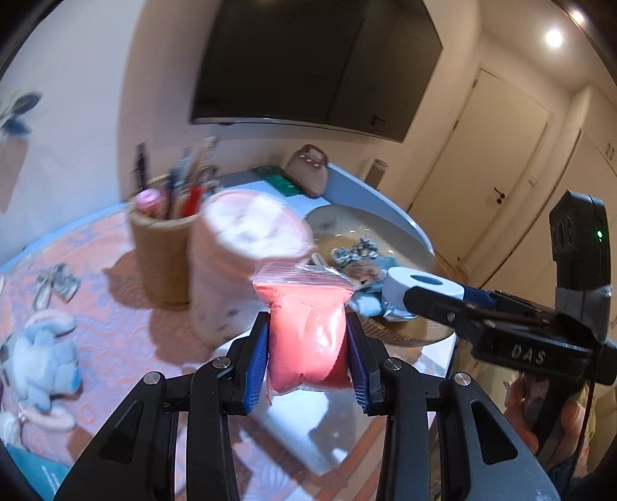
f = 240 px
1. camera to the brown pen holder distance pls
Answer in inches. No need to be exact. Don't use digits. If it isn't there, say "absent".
Seven inches.
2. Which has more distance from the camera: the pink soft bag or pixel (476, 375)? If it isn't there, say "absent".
Pixel (476, 375).
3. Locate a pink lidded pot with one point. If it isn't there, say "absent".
(238, 266)
